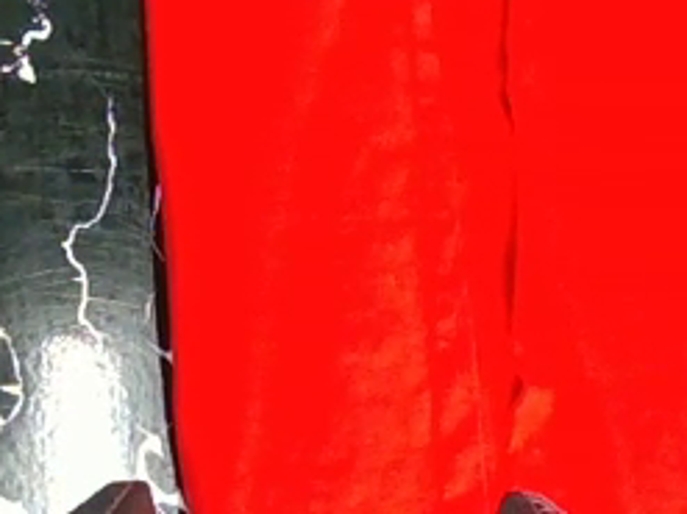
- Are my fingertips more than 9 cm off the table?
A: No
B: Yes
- B
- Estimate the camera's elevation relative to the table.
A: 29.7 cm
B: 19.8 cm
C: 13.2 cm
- A
